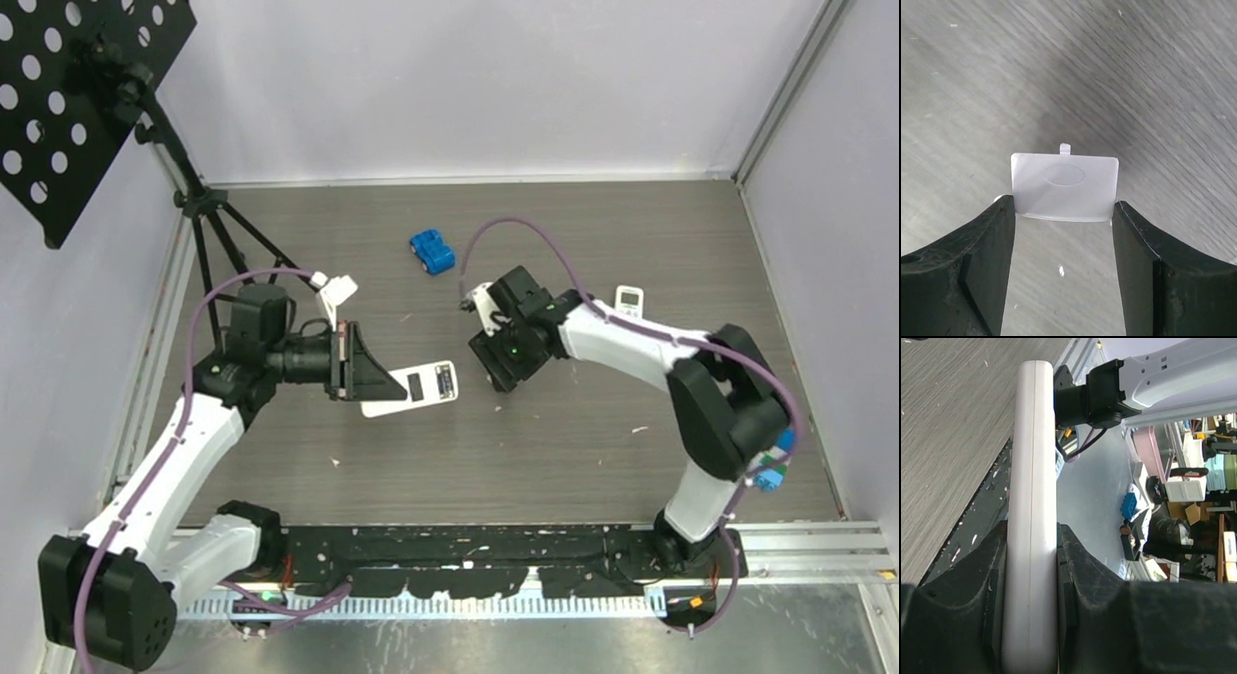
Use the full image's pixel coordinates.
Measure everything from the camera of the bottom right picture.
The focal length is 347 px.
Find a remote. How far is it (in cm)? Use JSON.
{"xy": [1033, 450], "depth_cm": 12.9}
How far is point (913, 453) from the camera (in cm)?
35.4
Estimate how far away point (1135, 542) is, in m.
0.855
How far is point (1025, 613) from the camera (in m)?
0.097
